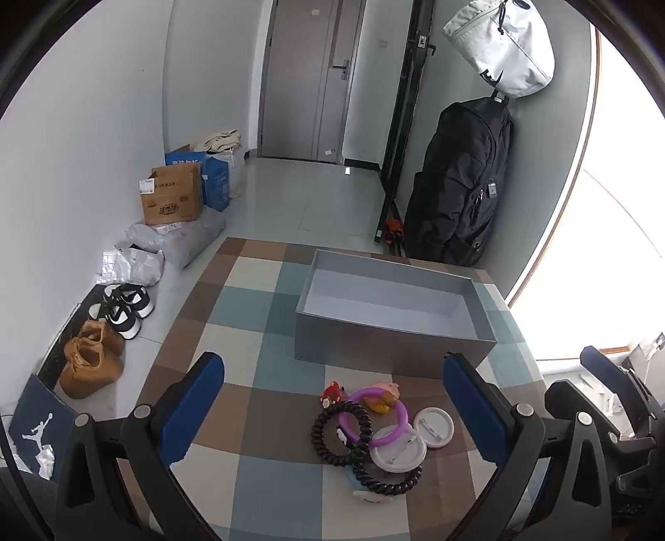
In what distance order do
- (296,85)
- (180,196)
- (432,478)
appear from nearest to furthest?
(432,478) → (180,196) → (296,85)

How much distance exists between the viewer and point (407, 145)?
4.200 ft

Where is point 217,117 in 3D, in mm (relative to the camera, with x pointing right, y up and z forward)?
(-822, 1188, 1420)

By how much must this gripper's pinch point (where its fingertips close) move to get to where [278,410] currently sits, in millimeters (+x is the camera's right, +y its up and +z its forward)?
(-45, -74, 67)

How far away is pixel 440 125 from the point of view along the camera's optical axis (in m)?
0.483

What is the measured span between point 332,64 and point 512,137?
7.142ft

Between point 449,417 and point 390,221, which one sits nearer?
point 449,417

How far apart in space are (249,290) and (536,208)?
500mm

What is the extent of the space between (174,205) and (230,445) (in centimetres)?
106.8

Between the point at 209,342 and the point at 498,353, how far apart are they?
33.7 centimetres

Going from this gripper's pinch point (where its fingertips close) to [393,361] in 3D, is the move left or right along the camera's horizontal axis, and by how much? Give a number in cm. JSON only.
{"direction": "right", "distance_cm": 5.7}

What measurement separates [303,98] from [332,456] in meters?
2.610

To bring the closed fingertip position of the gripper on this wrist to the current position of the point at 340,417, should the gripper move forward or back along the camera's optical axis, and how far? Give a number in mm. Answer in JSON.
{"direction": "forward", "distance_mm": 54}

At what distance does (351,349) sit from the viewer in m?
0.218

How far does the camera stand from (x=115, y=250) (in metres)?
0.736

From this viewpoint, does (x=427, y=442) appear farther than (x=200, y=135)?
No

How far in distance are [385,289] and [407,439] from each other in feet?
0.555

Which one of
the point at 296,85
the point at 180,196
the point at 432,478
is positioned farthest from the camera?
the point at 296,85

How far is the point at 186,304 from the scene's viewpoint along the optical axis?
270 mm

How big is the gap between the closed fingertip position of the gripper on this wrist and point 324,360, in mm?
110

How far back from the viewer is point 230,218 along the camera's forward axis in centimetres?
129.8

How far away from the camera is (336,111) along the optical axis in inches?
79.72

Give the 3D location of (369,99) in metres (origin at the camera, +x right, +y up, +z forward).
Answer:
(0.348, 1.711, 1.918)

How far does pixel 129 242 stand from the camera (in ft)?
2.813

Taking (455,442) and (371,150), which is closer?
(455,442)

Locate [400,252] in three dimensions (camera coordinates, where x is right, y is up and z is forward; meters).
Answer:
(0.322, 0.148, 1.170)

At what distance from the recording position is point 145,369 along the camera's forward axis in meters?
0.592
